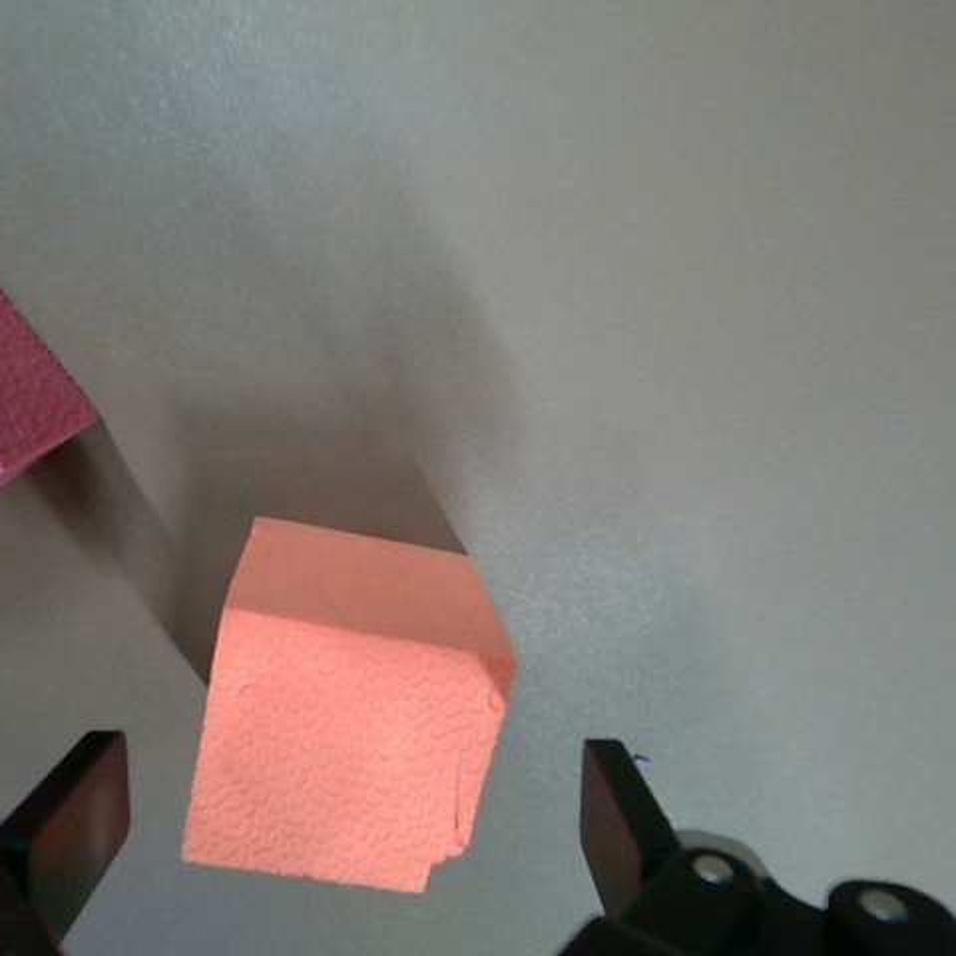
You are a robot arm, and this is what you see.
[request] Planning a pinch grasp on the orange block: how wide is it?
A) 6 cm
B) 3 cm
C) 4 cm
D) 2 cm
[reply] A
[request] From the camera, how far is the orange block?
A) 15 cm
B) 27 cm
[reply] A
